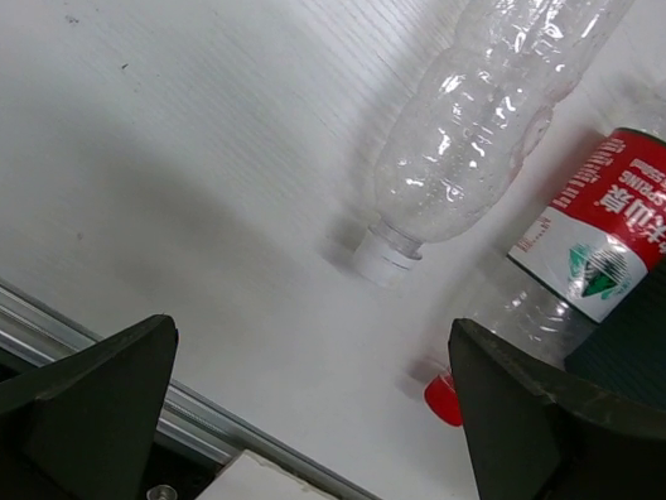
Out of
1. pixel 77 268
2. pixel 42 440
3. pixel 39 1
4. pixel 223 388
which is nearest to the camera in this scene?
pixel 42 440

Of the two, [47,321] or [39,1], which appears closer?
[39,1]

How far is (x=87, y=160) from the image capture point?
249 millimetres

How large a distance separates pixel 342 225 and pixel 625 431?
0.740 ft

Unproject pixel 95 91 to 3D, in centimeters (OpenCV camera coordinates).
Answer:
(-11.4, -7.6, 23.8)

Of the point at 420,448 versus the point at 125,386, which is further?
the point at 420,448

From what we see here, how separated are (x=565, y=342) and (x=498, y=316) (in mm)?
40

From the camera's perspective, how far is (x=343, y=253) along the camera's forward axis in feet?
0.957

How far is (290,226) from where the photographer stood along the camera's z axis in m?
0.280

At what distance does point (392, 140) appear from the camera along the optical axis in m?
0.247

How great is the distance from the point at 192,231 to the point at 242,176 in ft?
0.137

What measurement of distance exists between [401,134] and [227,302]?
13.8 centimetres

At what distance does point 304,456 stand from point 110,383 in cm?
27.0

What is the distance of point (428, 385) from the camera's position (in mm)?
340

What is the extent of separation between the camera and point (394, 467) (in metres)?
0.366

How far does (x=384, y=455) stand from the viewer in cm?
35.9

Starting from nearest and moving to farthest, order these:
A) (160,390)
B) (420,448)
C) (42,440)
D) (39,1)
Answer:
(42,440), (160,390), (39,1), (420,448)

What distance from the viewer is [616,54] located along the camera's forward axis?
27.4 cm

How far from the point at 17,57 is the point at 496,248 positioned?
10.75 inches

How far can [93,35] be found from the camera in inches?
9.02

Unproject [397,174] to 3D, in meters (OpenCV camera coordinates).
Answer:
(0.031, -0.036, 0.241)

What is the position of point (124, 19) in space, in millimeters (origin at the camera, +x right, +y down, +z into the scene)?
(-96, -105, 229)

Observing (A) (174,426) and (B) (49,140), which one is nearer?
(B) (49,140)
